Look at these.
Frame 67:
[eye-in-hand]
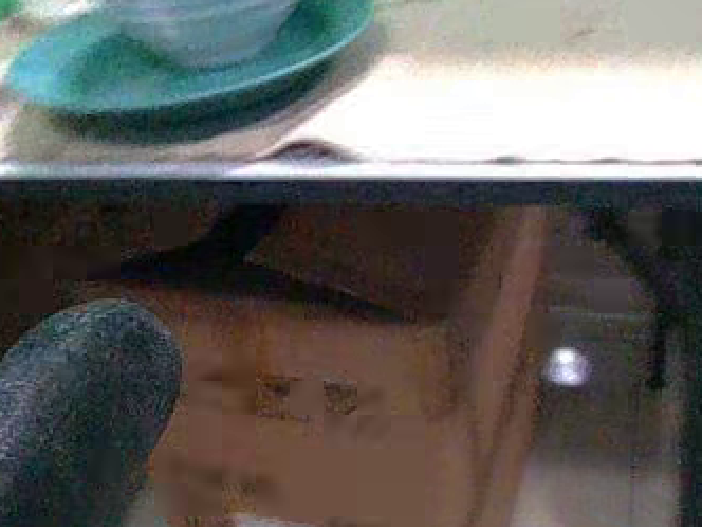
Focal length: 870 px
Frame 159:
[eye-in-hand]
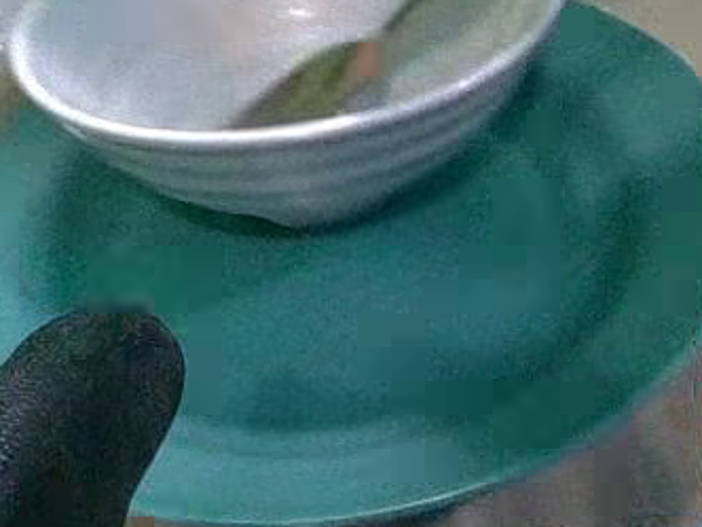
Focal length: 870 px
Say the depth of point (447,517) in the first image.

I'd say 74.9 cm.

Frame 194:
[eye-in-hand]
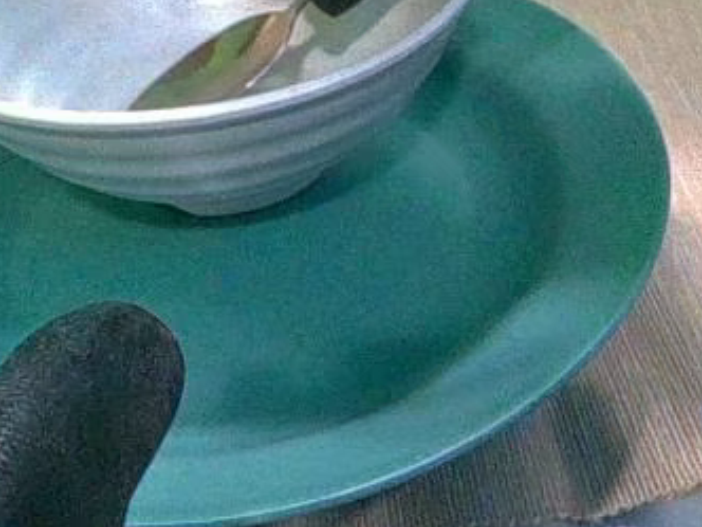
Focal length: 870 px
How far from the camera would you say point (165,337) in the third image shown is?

Depth: 9.9 cm.

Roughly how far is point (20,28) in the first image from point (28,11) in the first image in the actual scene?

It comes to 1.5 cm.

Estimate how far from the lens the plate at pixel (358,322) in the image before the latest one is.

It's about 22.6 cm away.

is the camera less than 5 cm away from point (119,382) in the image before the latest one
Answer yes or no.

No.

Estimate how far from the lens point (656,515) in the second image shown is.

Roughly 18.5 cm from the viewpoint.

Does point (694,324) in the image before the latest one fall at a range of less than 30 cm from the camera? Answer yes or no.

Yes.

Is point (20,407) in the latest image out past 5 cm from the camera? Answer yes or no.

Yes.

